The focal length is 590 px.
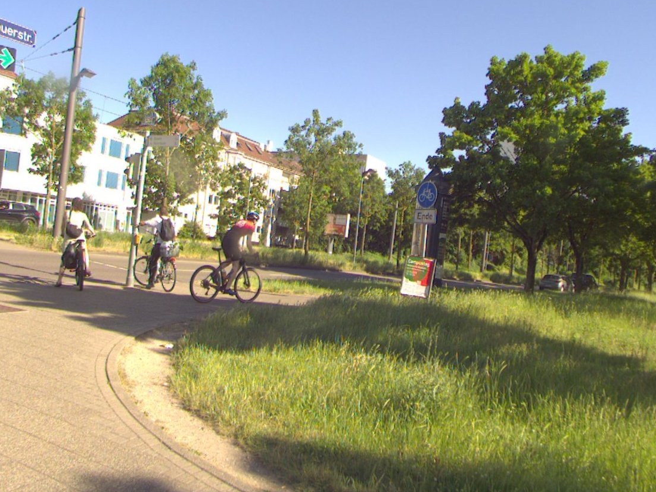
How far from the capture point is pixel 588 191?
24515 millimetres

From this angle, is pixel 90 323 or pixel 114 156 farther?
pixel 114 156

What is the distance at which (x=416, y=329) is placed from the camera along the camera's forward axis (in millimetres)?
8860

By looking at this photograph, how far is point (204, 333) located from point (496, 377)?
12.7ft

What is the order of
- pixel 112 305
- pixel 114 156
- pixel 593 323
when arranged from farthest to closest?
pixel 114 156, pixel 593 323, pixel 112 305

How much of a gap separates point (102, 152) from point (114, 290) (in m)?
54.5

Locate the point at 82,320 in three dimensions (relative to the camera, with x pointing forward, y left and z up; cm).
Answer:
(795, 335, -98)

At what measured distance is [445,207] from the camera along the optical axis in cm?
2532

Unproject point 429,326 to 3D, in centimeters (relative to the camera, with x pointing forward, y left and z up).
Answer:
(915, -157, -119)

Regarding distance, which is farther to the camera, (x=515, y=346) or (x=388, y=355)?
(x=515, y=346)

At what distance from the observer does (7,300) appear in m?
9.10

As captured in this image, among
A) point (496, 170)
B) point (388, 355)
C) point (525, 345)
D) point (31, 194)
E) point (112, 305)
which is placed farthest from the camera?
point (31, 194)

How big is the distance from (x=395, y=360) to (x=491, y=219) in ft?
79.6

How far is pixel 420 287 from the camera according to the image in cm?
1326

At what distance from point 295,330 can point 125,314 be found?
9.41 feet

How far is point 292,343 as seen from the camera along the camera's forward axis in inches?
287

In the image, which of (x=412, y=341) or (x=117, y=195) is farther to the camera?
(x=117, y=195)

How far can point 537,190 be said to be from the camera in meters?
23.0

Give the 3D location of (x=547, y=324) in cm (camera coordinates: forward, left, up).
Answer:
(1196, -444, -152)

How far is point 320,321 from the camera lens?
28.0 ft

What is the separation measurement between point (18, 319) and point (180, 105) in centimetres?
2041

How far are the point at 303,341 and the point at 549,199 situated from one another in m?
18.0

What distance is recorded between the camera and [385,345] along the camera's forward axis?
7.53 m
